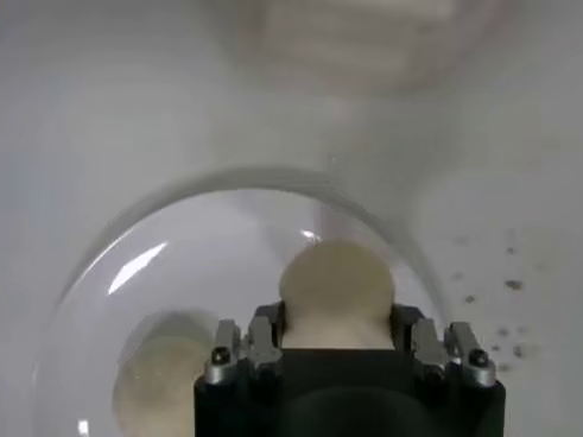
Input: How far does the plate at 113,309 lie from the point of view of this shot, in mm? Tell me briefly.
Output: Approximately 332 millimetres.
Input: Please verify whether the lens is less than 170 millimetres from the spot at 10,226. Reply YES or NO.
Output: NO
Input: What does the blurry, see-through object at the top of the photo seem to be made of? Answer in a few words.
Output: Clear plastic or glass
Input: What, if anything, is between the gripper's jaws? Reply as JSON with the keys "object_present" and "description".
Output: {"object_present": true, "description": "a rounded, pale beige object"}
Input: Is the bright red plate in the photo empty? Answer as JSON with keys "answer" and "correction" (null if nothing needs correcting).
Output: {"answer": "no", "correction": "the plate is white, not bright red"}
Input: Tell me the distance from the viewpoint to the spot at 405,87. Answer in mm. Answer in a sentence.
Output: That's 364 millimetres.
